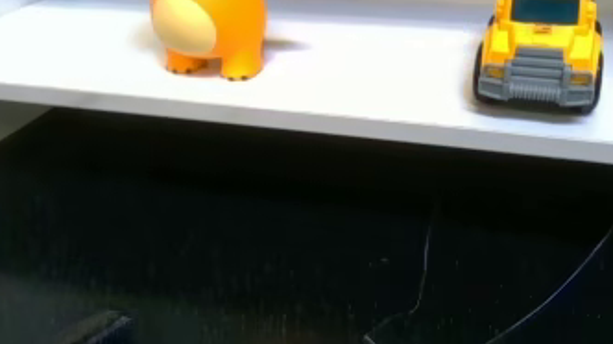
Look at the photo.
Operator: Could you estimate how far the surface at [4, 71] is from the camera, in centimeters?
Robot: Looks like 41.0 cm.
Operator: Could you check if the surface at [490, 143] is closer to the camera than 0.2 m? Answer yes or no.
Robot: No.
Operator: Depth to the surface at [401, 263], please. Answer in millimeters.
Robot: Depth: 347 mm.
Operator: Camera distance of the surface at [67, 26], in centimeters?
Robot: About 47.8 cm.
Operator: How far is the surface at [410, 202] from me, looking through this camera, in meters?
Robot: The depth is 0.396 m.
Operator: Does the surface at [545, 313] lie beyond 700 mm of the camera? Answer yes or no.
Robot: No.
